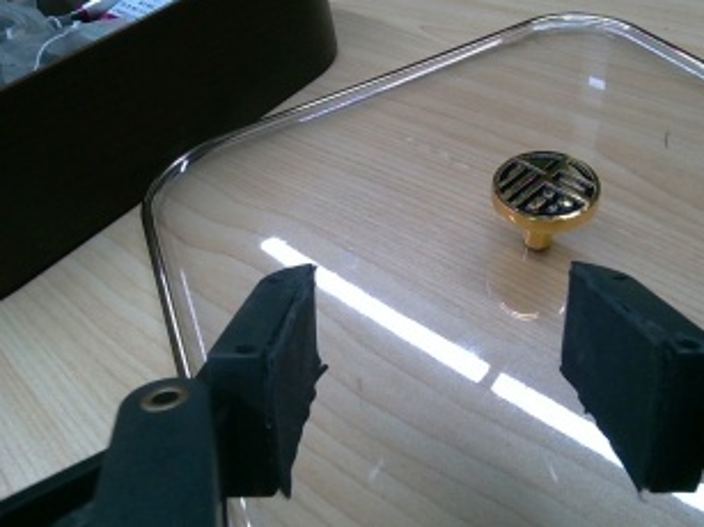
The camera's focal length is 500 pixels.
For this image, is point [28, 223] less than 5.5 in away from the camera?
No.
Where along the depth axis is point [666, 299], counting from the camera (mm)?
Estimated at 149 mm.
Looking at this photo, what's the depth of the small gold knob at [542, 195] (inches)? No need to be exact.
I'd say 6 in.
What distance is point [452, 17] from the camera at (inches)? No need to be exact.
Approximately 11 in.
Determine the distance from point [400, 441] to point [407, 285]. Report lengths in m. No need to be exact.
Looks like 0.05 m.
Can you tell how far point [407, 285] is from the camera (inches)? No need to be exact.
I'd estimate 7 in.
